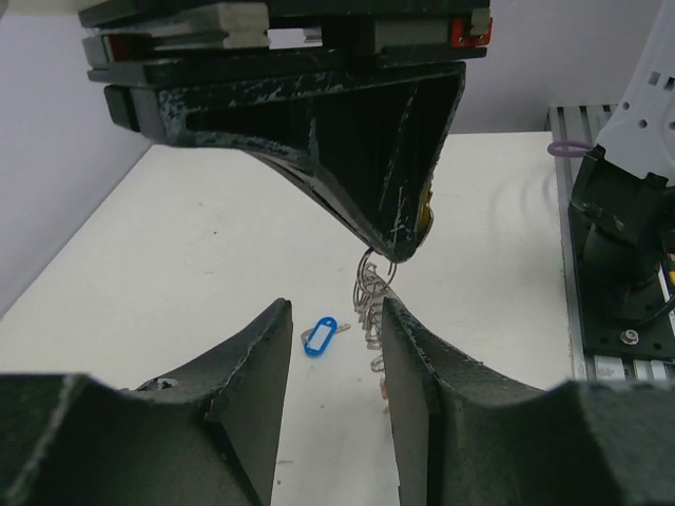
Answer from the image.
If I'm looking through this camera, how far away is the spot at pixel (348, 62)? 10.5 centimeters, roughly.
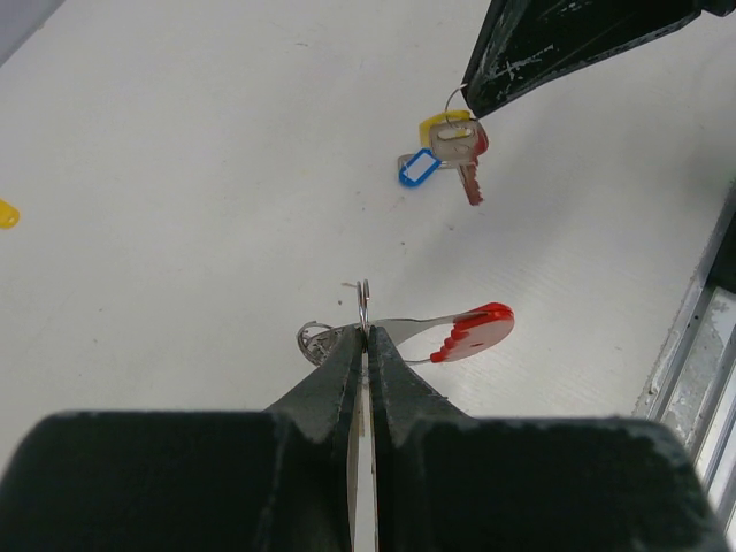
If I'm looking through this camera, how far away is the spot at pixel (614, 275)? 35.5 centimeters, roughly.
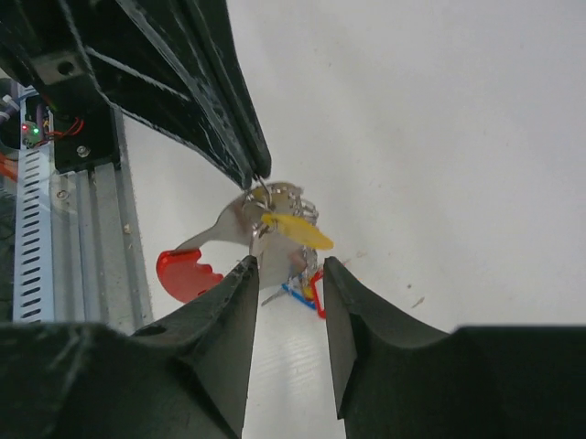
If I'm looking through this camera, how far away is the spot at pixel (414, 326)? 7.9 centimeters, roughly.
